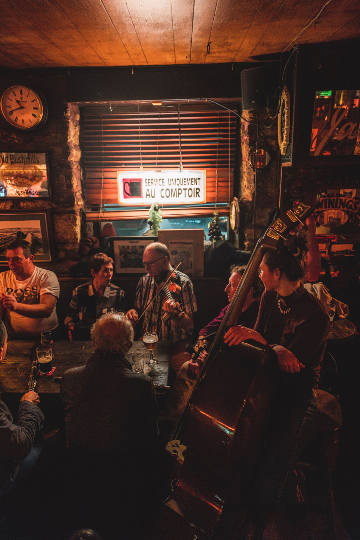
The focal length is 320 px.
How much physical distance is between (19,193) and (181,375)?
334 cm

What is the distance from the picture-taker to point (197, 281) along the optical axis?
4.34 metres

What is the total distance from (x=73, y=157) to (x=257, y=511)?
171 inches

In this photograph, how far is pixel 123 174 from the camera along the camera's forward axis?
449cm

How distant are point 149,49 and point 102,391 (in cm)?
348

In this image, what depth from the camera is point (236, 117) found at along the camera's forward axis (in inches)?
181

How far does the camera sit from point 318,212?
3.89 m

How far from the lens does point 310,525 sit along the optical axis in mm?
2342

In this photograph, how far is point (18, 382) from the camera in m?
2.58

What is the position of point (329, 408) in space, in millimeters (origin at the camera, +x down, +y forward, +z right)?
(1056, 2438, 1146)

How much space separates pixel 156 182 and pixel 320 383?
10.6 feet

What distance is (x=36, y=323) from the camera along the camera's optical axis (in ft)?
12.0

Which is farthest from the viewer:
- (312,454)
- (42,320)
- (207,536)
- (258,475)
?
(42,320)

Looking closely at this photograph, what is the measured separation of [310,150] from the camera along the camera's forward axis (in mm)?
3541

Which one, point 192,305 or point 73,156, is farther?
point 73,156

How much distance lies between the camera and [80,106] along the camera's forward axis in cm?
452

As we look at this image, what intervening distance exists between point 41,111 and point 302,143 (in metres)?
3.21

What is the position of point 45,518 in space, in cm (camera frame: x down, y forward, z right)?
(159, 204, -86)

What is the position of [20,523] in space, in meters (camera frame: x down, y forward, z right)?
(1.64, 2.06, -1.03)

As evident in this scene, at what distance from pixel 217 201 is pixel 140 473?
12.3 feet

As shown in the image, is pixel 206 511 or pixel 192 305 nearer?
pixel 206 511

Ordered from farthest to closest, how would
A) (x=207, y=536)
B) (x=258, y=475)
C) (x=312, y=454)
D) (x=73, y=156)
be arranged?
(x=73, y=156), (x=312, y=454), (x=258, y=475), (x=207, y=536)

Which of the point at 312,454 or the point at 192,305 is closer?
the point at 312,454
